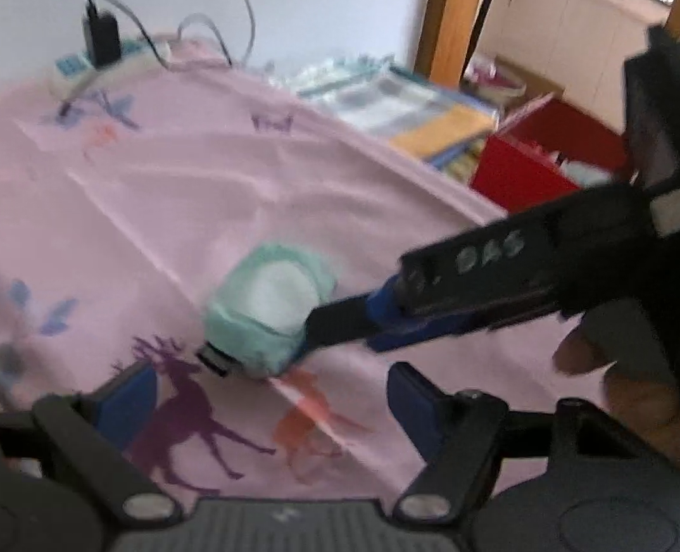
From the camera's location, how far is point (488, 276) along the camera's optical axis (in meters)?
0.117

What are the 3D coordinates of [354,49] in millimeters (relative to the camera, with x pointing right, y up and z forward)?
(47, 568, 1093)

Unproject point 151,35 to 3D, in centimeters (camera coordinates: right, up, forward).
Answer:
(-26.7, 34.9, 58.0)

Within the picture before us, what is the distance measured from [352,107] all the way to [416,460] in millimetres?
612

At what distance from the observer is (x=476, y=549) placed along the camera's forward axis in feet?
0.168

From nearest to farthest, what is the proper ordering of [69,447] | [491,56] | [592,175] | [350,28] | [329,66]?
[69,447], [592,175], [329,66], [350,28], [491,56]

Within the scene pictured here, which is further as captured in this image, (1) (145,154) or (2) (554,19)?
(2) (554,19)

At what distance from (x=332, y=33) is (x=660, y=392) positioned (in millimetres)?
1061

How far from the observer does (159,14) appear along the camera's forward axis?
629 mm

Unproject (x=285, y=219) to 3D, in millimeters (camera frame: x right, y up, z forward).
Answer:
(-45, 47, 385)

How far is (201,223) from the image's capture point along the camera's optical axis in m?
0.368

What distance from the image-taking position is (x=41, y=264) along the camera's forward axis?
31.3cm

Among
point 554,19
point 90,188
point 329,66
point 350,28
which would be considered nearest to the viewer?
point 90,188

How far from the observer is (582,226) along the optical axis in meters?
0.107

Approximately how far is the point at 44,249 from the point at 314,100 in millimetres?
541

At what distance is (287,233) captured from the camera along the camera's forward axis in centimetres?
37.4

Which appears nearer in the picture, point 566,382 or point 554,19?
point 566,382

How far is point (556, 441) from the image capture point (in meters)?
0.077

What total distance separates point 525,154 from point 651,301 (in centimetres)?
45.4

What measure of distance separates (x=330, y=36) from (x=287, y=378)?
94.2cm

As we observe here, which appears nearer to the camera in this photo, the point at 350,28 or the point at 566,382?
the point at 566,382

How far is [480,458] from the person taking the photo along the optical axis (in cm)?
7.5

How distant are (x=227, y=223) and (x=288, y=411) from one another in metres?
0.170
